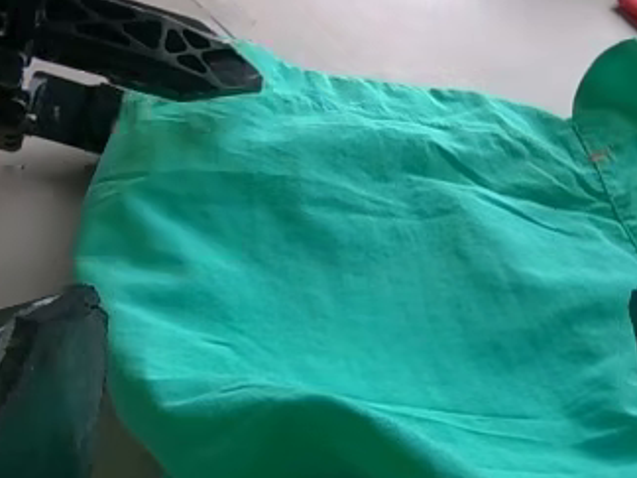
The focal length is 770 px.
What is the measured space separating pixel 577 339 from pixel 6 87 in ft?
0.69

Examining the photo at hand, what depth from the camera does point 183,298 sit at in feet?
0.78

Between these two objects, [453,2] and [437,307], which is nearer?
[437,307]

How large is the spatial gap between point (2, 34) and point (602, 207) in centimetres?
23.2

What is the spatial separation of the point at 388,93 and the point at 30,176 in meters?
0.16

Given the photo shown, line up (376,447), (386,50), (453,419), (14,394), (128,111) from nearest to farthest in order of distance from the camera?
1. (14,394)
2. (376,447)
3. (453,419)
4. (128,111)
5. (386,50)

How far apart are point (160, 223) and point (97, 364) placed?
158 millimetres

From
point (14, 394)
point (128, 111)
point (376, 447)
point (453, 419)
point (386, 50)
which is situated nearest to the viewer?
point (14, 394)

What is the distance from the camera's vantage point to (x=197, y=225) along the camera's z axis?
264mm

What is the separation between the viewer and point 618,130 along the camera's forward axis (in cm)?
33.4

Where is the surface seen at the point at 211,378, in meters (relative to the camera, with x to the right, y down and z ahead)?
(-0.029, 0.037, 0.205)

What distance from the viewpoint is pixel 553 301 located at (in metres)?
0.26

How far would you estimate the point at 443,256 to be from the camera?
0.909 ft

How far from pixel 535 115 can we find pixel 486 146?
1.52 inches

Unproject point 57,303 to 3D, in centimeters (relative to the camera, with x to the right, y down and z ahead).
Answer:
(-3.1, 0.8, 9.0)

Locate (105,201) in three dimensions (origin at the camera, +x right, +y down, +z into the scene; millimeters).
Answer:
(-72, -12, 258)

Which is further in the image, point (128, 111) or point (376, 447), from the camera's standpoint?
point (128, 111)

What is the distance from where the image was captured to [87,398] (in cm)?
9.3

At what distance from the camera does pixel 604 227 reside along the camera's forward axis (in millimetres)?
299

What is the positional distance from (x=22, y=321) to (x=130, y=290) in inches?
6.16

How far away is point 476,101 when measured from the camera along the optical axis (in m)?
0.35

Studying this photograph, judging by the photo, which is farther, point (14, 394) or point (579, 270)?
point (579, 270)

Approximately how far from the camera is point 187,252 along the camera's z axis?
0.817 ft
